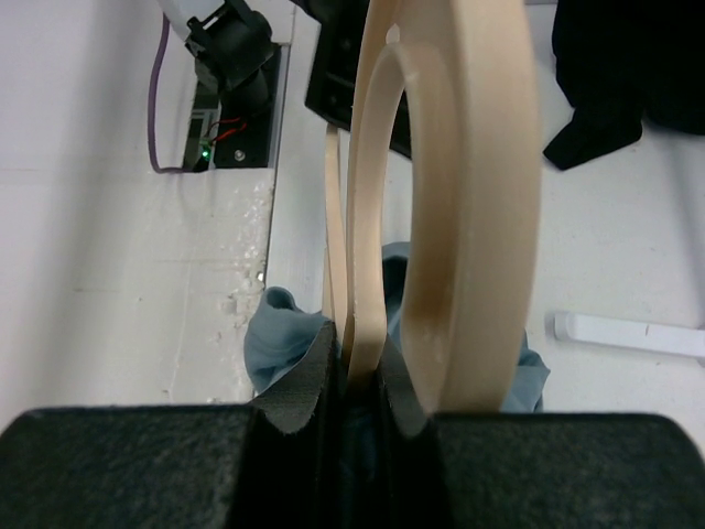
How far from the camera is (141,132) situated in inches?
22.98

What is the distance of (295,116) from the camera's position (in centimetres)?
58.4

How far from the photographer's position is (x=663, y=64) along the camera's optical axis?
52.0 cm

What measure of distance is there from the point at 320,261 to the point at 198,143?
0.775ft

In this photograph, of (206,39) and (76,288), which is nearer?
(206,39)

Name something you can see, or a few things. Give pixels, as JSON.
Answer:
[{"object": "hanger", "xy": [369, 209]}]

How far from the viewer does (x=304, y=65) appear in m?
0.61

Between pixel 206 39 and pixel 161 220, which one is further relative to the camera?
pixel 161 220

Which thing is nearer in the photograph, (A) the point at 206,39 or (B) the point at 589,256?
(A) the point at 206,39

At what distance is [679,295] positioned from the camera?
1.617ft

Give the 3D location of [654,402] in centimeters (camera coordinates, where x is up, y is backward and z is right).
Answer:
(-14.2, -46.1, 31.6)

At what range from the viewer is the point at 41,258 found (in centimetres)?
53.7

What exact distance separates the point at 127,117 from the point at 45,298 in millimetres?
262

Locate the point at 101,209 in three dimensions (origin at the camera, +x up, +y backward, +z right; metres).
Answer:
(0.079, -0.553, -0.334)

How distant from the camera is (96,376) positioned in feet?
1.61

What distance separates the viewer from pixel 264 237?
531mm

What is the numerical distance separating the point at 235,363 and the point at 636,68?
0.60 m

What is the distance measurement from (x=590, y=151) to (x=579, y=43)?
0.441 feet
